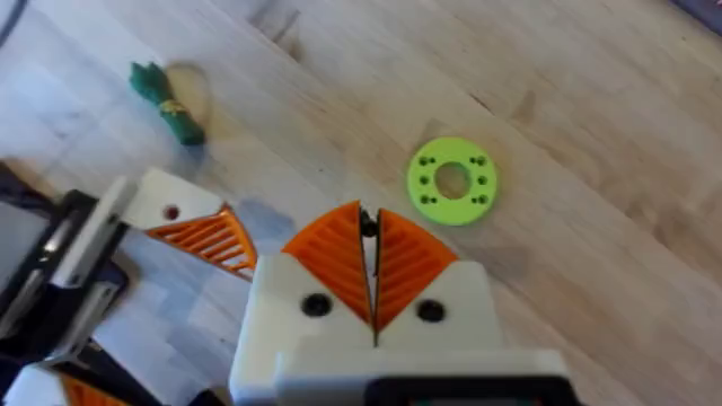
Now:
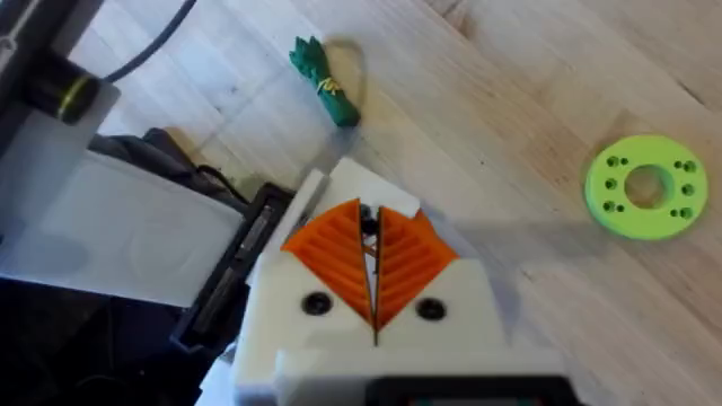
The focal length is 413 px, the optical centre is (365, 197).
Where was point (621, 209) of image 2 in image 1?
[434, 201]
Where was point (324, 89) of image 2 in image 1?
[165, 111]
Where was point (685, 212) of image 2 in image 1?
[483, 199]
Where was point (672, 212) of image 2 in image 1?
[473, 199]
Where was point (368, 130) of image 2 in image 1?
[215, 148]
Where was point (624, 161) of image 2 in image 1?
[432, 160]
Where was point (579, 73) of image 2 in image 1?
[394, 89]
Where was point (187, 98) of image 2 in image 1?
[25, 127]
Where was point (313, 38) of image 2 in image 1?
[152, 64]
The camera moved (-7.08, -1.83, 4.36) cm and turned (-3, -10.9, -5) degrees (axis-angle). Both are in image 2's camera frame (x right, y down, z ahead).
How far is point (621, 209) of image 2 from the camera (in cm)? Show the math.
Match in image 1: (434, 201)
Lens distortion: small
Corrected for the turn = (434, 201) rotated by (3, 10.9, 5) degrees = (519, 189)
Parallax in x = 519 - 621 = -102 px
Pixels from centre = 519 - 365 = 154 px
Depth = (focal length * move right - pixels from centre * move ahead) / parallax = (413 * (-7.08) - 154 * 4.36) / (-102) = (-2924.04 - 671.44) / (-102) = -3595.48 / (-102) = 35.2 cm
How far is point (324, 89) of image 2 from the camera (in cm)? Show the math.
Match in image 1: (165, 111)
Lens distortion: small
Corrected for the turn = (165, 111) rotated by (3, 10.9, 5) degrees = (261, 82)
Parallax in x = 261 - 324 = -63 px
Pixels from centre = 261 - 365 = -104 px
Depth = (focal length * move right - pixels from centre * move ahead) / parallax = (413 * (-7.08) - (-104) * 4.36) / (-63) = (-2924.04 - (-453.44)) / (-63) = -2470.6 / (-63) = 39.2 cm
